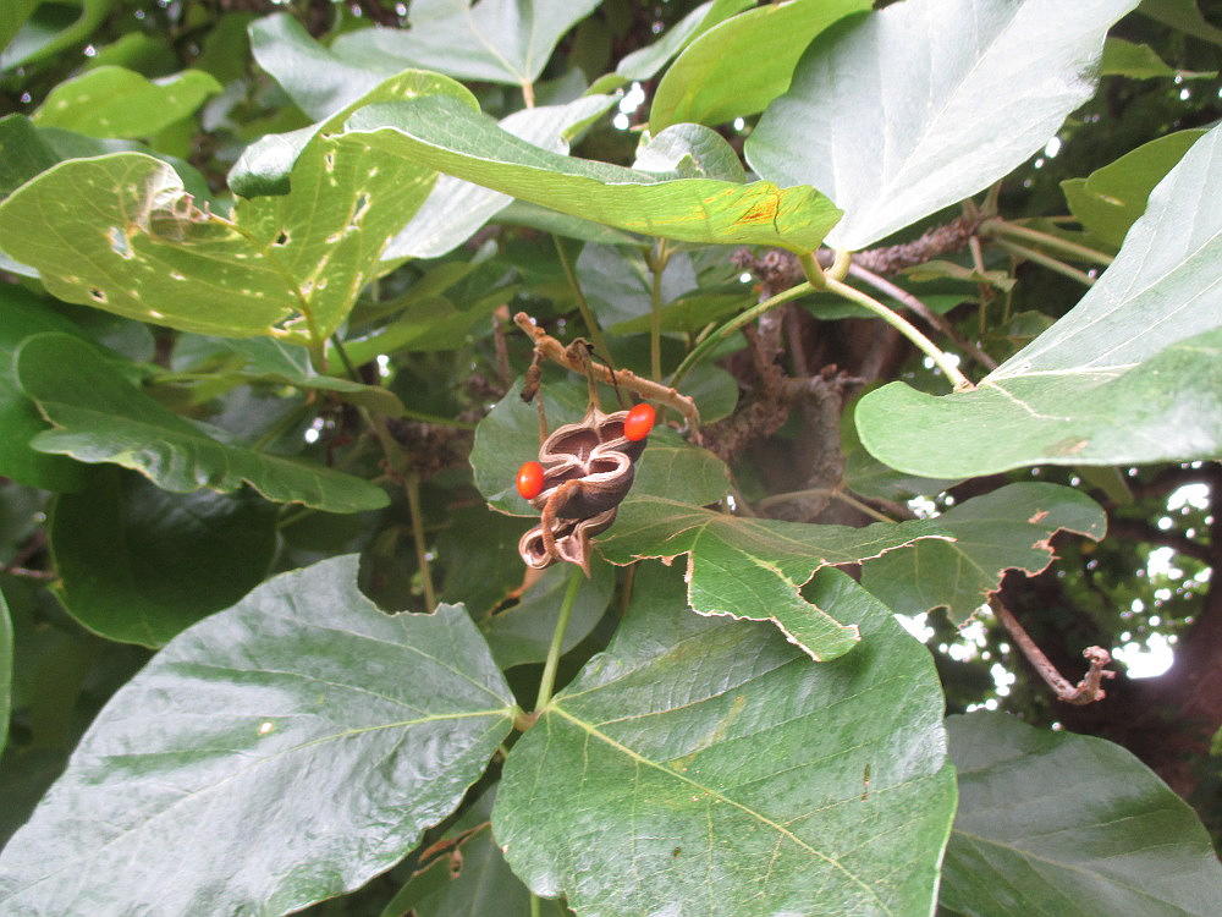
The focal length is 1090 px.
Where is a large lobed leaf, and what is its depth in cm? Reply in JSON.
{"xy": [590, 180], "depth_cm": 24.9}
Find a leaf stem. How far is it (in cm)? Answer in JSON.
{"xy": [903, 330], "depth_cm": 30.4}
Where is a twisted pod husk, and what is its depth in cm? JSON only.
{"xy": [579, 488], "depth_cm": 27.7}
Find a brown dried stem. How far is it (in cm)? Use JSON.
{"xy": [606, 373], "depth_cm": 32.3}
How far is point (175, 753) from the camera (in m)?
0.293
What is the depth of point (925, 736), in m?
0.241
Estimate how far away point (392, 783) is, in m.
0.290
